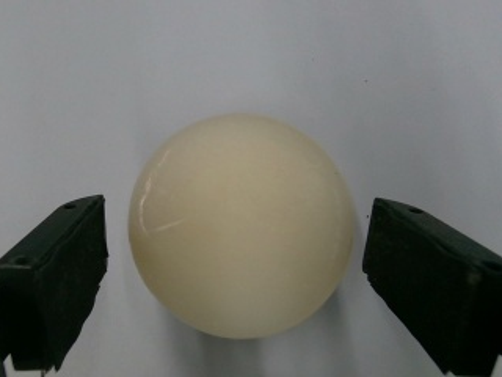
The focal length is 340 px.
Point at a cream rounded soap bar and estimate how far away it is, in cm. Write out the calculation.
Location: (242, 225)
Edges: (157, 152), (325, 299)
Apparent size = √((325 - 157)² + (299 - 152)²) = 223 px
Real size ≈ 6.2 cm
Depth = focal length × real size / apparent size = 340 × 6.2 / 223 = 9.5 cm
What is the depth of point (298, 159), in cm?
9.3
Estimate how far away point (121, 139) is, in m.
0.138
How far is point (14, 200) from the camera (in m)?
0.139
